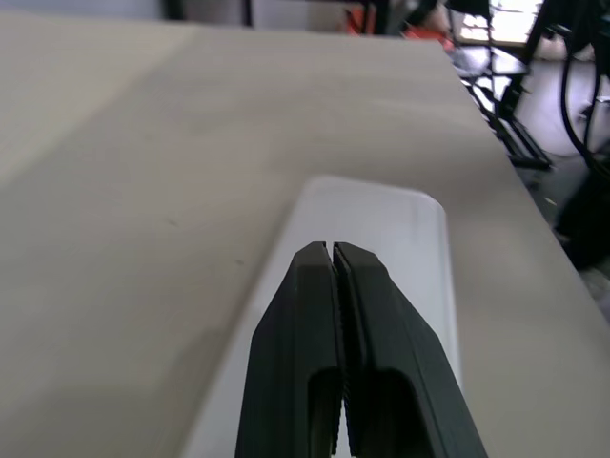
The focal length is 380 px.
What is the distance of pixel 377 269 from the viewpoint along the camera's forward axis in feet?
0.254

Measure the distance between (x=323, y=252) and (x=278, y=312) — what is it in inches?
0.80

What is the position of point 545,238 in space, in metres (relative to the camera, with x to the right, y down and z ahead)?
(0.169, 0.005, 0.260)

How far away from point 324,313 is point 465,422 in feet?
0.091

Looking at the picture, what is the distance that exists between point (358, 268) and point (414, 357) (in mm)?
21

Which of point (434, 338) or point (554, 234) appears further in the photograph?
point (554, 234)

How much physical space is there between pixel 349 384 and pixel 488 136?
384mm

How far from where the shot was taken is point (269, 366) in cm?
6.2

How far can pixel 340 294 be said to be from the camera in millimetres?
77

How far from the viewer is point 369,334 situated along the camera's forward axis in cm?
6.5

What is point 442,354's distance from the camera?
0.213 ft

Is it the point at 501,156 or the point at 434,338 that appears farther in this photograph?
the point at 501,156

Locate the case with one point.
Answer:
[400, 239]

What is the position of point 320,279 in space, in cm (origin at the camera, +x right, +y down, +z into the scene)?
(0.3, 1.0, 7.4)

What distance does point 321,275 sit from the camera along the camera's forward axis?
75mm

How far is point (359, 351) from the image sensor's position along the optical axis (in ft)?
0.211

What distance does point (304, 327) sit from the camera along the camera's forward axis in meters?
0.064
